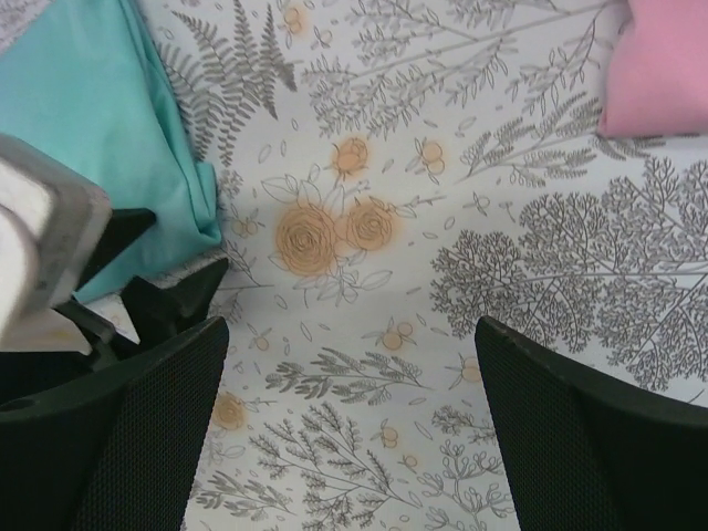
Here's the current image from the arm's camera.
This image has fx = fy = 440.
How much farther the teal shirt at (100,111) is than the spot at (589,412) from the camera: 19.1 cm.
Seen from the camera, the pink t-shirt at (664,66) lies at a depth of 16.4 cm.
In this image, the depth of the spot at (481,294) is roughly 22.7 cm.
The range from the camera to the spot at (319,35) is 23.3 cm.
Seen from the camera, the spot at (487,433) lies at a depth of 24.0 cm.
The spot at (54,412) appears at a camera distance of 6.9 cm.
